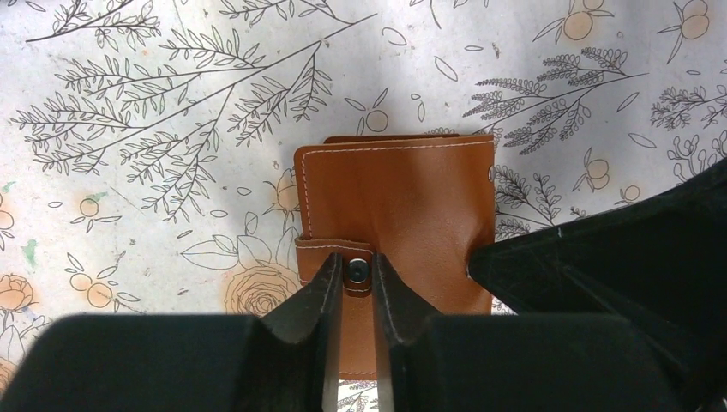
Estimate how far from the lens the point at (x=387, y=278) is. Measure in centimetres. 11 cm
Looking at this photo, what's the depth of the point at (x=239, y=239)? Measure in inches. 7 in
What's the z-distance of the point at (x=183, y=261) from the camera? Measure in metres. 0.17 m
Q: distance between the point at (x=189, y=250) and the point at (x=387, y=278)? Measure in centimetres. 10 cm
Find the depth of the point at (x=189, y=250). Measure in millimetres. 166 mm
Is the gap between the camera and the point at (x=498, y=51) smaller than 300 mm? yes
